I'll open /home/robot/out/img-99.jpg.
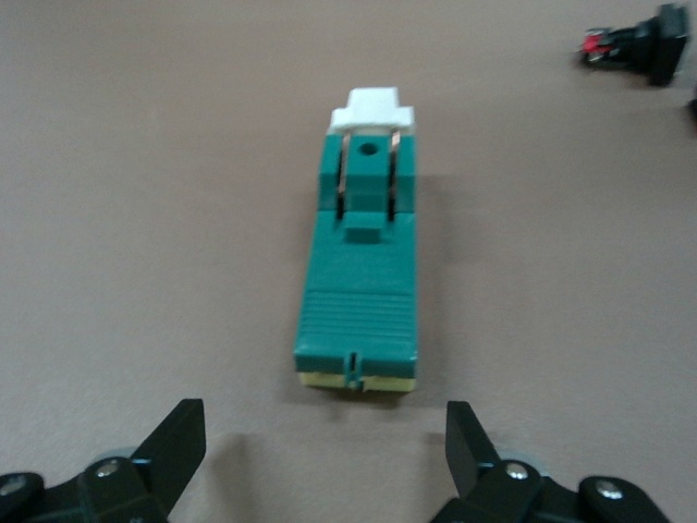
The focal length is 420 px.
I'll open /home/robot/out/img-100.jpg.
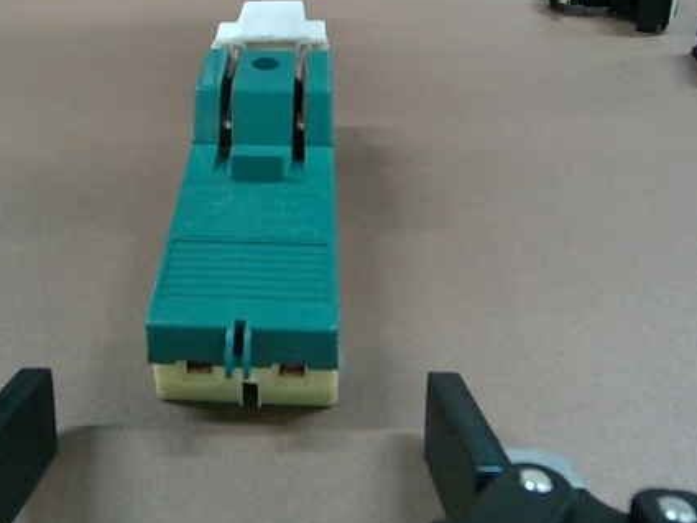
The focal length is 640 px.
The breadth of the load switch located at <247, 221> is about 4.2 cm.
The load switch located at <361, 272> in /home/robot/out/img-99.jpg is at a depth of 16.4 cm.
